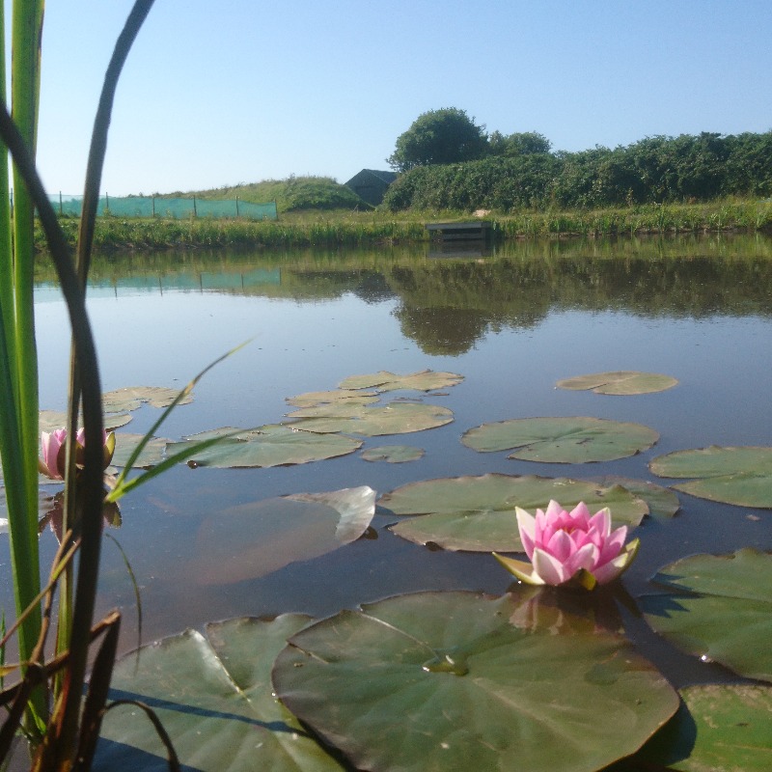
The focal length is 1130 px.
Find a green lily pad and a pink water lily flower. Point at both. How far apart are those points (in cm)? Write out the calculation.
Green lily pad: at (494, 509), depth ≈ 94.3 cm
Pink water lily flower: at (571, 547), depth ≈ 91.4 cm
Difference across the image ≈ 6.6 cm
Depth difference = 94.3 - 91.4 = 2.9 cm
Total distance = √(difference across the image² + depth difference²) = √(6.6² + 2.9²) = 7.2 cm
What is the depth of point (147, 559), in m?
0.935
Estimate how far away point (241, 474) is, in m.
0.976
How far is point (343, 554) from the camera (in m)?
0.933
